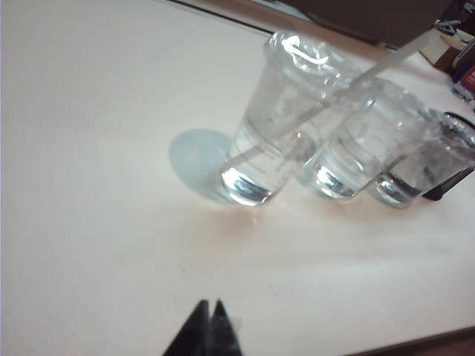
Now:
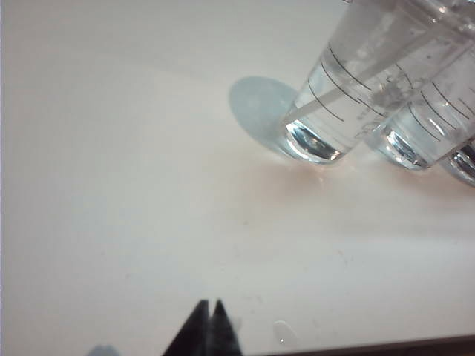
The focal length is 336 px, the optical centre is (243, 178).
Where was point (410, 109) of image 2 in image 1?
[330, 149]
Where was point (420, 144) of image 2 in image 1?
[344, 177]
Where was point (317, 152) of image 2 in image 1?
[250, 196]
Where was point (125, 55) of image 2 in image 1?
[70, 125]
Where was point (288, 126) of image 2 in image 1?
[223, 175]
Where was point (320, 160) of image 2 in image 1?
[253, 203]
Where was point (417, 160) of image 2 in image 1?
[343, 190]
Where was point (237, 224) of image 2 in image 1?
[175, 273]
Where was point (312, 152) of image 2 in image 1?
[246, 196]
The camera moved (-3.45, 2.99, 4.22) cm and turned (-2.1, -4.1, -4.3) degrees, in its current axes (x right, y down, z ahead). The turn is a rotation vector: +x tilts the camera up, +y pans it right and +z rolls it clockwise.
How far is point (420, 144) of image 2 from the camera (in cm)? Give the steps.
In image 1: (344, 177)
Lens distortion: small
Without the rotation = (344, 177) rotated by (2.1, 4.1, 4.3) degrees = (371, 173)
Parallax in x = 371 - 420 = -49 px
Pixels from centre = 371 - 243 = 128 px
Depth = (focal length * move right - pixels from centre * move ahead) / parallax = (336 * (-3.45) - 128 * 4.22) / (-49) = (-1159.2 - 540.16) / (-49) = -1699.36 / (-49) = 34.7 cm
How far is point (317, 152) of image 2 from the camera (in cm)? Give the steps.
In image 1: (250, 196)
Lens distortion: small
Without the rotation = (250, 196) rotated by (2.1, 4.1, 4.3) degrees = (273, 185)
Parallax in x = 273 - 317 = -44 px
Pixels from centre = 273 - 243 = 30 px
Depth = (focal length * move right - pixels from centre * move ahead) / parallax = (336 * (-3.45) - 30 * 4.22) / (-44) = (-1159.2 - 126.6) / (-44) = -1285.8 / (-44) = 29.2 cm
